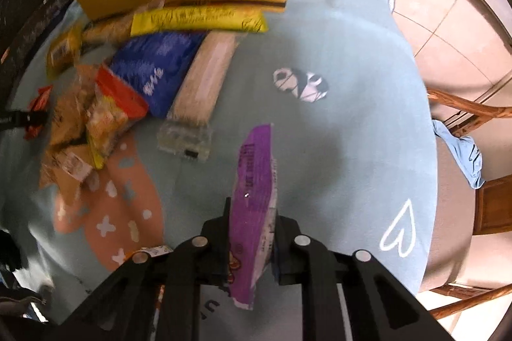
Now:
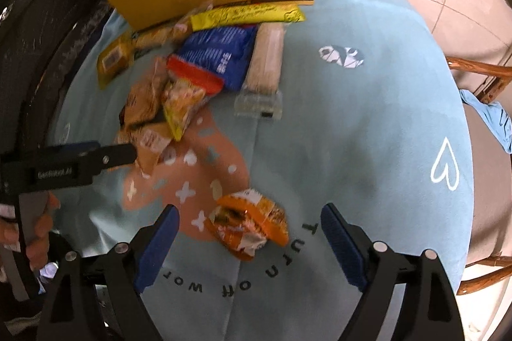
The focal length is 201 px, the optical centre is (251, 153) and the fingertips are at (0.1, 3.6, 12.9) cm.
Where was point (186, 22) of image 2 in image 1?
[129, 22]
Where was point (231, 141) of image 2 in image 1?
[151, 180]
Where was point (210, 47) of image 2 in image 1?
[141, 59]
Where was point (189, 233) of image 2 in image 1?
[110, 267]
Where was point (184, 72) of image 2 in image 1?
[110, 87]
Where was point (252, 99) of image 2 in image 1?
[176, 133]
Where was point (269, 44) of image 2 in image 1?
[210, 62]
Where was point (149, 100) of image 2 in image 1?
[75, 117]
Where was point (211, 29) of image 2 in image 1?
[150, 34]
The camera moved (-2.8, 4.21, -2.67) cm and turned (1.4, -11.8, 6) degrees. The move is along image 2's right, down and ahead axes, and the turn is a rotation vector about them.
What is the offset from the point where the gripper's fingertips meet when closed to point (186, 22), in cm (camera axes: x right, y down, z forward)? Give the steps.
Match in image 1: (129, 22)
Lens distortion: noticeable, but triangulation still works here
With the camera's turn undone = (129, 22) rotated by (-1.4, 11.8, -6) degrees = (170, 51)
Parallax in y = 51 - 22 = 29 px
Pixels from centre = 51 - 153 = -102 px
Depth = (focal length × move down - pixels from centre × move ahead) / parallax = (201 × 4.21 - (-102) × (-2.67)) / 29 = (846.21 - 272.34) / 29 = 573.87 / 29 = 19.8 cm
Right of the camera ≈ -7.9 cm
Down from the camera ≈ -15.9 cm
From the fingertips = (right, down, depth) - fingertips = (-7.9, -15.9, 19.8) - (0.1, 3.6, 12.9) = (-8.0, -19.5, 6.9) cm
If I closed now, would that point be between the fingertips? no
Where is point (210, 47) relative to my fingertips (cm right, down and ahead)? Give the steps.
Match in image 1: (141, 59)
Lens distortion: noticeable, but triangulation still works here
With the camera's turn undone = (141, 59) rotated by (-1.4, 11.8, -6) degrees = (183, 82)
Parallax in y = 82 - 47 = 35 px
Pixels from centre = 82 - 153 = -71 px
Depth = (focal length × move down - pixels from centre × move ahead) / parallax = (201 × 4.21 - (-71) × (-2.67)) / 35 = (846.21 - 189.57) / 35 = 656.64 / 35 = 18.8 cm
Right of the camera ≈ -4.3 cm
Down from the camera ≈ -11.2 cm
From the fingertips = (right, down, depth) - fingertips = (-4.3, -11.2, 18.8) - (0.1, 3.6, 12.9) = (-4.4, -14.8, 5.9) cm
If I closed now, would that point be between the fingertips? no
